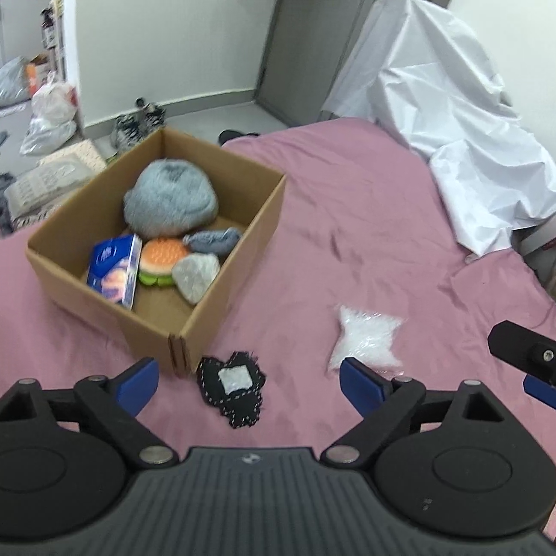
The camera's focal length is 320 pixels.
Q: Does the black stitched fabric heart measure wider than 40 millimeters across? Answer yes or no.
A: Yes
Q: So how far is the black stitched fabric heart at pixel (231, 387) from the grey plush ball at pixel (171, 199) (mm)?
A: 176 millimeters
Q: From the camera, how far is the grey plush ball (mm)?
A: 283 millimeters
Q: Need the farther of the cardboard box at pixel (152, 335) and the black stitched fabric heart from the camera.
A: The black stitched fabric heart
